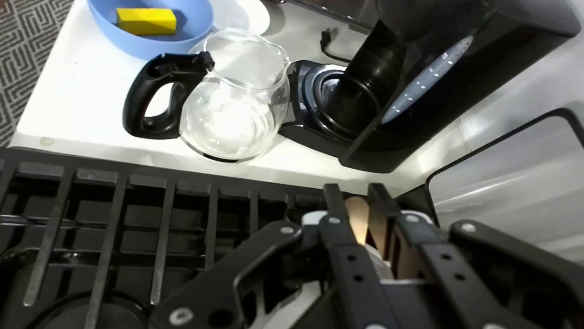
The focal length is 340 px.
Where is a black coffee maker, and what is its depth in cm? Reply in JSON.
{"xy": [424, 91], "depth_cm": 40.7}
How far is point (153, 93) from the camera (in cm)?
35.3
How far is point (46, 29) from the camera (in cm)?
152.0
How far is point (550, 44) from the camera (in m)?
0.349
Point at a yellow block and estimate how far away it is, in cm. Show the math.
Location: (146, 20)
Edge pixels: (117, 22), (176, 22)
Size in the image = 176 - 117 = 59 px
True size: about 8.5 cm
Distance from the camera = focal length * true size / size in the image = 340 * 8.5 / 59 = 49.0 cm
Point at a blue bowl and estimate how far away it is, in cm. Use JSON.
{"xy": [137, 46], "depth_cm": 46.4}
